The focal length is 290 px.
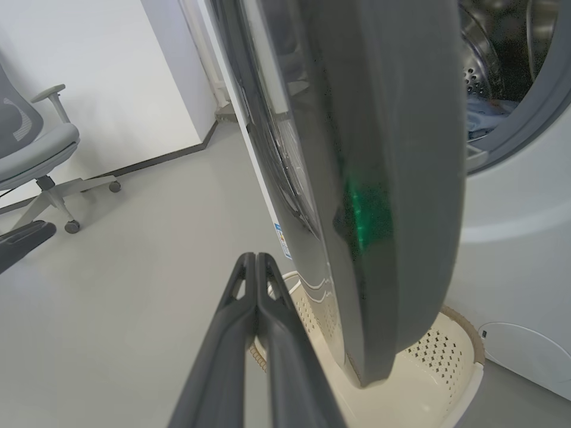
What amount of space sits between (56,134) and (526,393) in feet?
6.177

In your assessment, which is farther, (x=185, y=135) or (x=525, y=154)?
(x=185, y=135)

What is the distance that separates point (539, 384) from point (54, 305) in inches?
49.51

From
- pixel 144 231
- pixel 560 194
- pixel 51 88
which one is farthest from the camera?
pixel 51 88

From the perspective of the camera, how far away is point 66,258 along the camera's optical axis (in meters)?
1.161

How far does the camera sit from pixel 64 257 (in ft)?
3.831

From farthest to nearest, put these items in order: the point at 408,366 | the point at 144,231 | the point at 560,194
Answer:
the point at 144,231 → the point at 408,366 → the point at 560,194

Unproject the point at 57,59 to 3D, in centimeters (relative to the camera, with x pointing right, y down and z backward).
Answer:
(-126.9, -87.3, -152.2)

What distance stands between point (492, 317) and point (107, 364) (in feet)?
2.577

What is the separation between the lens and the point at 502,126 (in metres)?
0.301

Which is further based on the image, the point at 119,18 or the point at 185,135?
the point at 185,135

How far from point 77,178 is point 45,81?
645mm

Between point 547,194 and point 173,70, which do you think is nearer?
point 547,194

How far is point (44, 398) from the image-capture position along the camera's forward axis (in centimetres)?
59.4

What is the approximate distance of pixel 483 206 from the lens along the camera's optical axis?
1.144 feet

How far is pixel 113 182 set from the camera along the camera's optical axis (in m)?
1.713

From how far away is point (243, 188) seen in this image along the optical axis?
119.9 centimetres

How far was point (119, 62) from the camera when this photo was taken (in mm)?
1558

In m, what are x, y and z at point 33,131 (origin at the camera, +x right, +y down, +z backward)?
(-1.554, -0.524, -1.639)

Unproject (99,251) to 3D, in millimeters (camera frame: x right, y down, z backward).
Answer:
(-790, 155, -1139)

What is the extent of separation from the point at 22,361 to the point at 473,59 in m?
1.309

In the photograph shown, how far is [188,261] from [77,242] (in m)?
0.780

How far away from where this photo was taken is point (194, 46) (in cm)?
198.0
